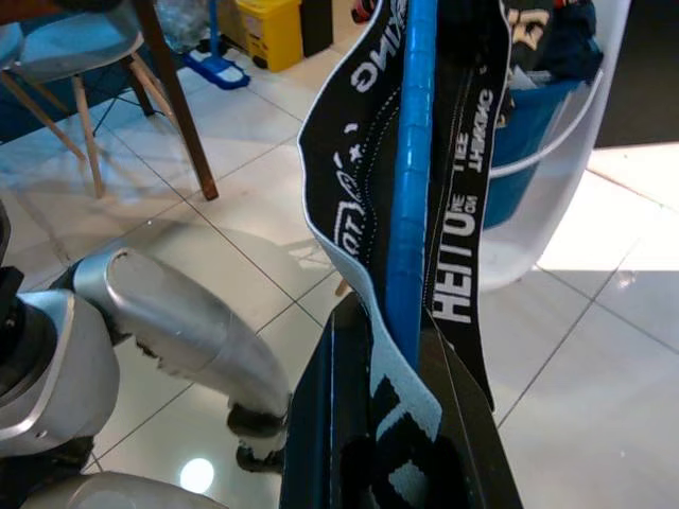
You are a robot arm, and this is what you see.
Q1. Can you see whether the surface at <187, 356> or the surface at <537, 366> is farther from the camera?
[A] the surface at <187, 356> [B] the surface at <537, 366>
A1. [B] the surface at <537, 366>

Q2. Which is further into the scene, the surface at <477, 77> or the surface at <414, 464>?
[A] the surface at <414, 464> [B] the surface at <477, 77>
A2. [B] the surface at <477, 77>

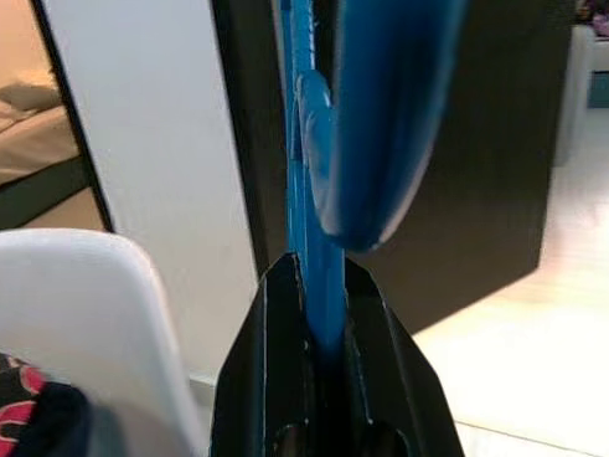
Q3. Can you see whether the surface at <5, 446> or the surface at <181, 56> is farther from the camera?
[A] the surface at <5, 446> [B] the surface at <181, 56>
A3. [B] the surface at <181, 56>

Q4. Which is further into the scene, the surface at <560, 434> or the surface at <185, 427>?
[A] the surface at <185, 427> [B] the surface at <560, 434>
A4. [B] the surface at <560, 434>

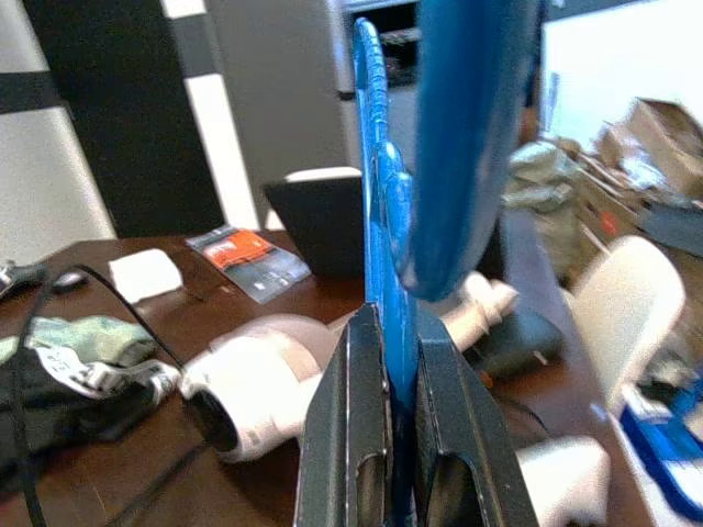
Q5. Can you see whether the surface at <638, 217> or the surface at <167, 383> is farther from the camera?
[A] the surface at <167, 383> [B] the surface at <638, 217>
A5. [B] the surface at <638, 217>

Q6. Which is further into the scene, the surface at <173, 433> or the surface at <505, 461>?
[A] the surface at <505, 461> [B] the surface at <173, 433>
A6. [B] the surface at <173, 433>

